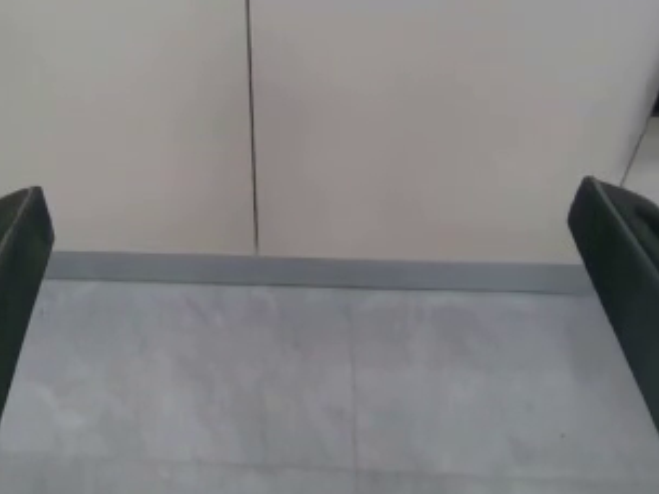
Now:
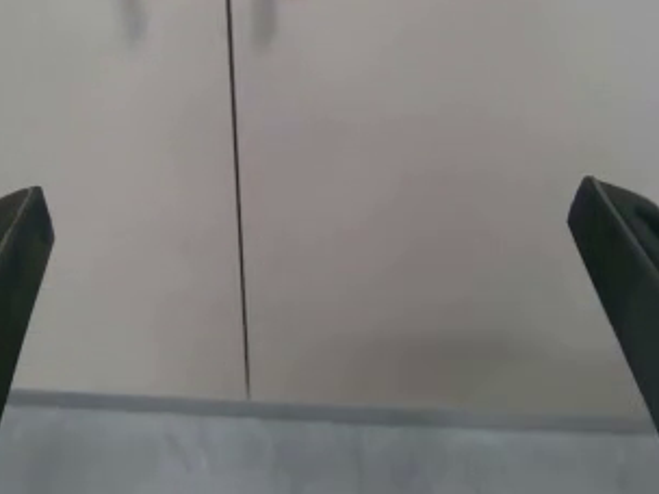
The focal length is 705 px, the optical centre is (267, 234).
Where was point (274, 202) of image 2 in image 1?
[276, 58]
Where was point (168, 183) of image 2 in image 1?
[195, 42]
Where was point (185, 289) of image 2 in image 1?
[206, 142]
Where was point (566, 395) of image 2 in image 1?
[517, 244]
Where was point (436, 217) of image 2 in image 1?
[401, 70]
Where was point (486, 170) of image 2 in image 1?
[437, 26]
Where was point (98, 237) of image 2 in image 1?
[139, 93]
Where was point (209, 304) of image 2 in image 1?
[224, 157]
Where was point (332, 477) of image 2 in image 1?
[326, 328]
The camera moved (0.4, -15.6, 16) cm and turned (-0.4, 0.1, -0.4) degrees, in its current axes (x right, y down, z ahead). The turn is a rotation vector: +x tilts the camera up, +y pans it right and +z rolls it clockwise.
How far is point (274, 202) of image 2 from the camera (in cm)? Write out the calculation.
Match in image 1: (276, 58)
Lens distortion: small
Without the rotation = (276, 58) rotated by (0.4, -0.1, 0.4) degrees = (276, 53)
Shift in y = 53 - 202 = -149 px
Pixels from centre = 53 - 234 = -181 px
Depth = (focal length × move down - pixels from centre × move ahead) / shift = (705 × (-15.6) - (-181) × 16) / (-149) = (-10998 - (-2896)) / (-149) = -8102 / (-149) = 54.4 cm
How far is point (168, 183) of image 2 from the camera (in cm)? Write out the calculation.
Match in image 1: (195, 42)
Lens distortion: small
Without the rotation = (195, 42) rotated by (0.4, -0.1, 0.4) degrees = (195, 36)
Shift in y = 36 - 183 = -147 px
Pixels from centre = 36 - 234 = -198 px
Depth = (focal length × move down - pixels from centre × move ahead) / shift = (705 × (-15.6) - (-198) × 16) / (-147) = (-10998 - (-3168)) / (-147) = -7830 / (-147) = 53.3 cm
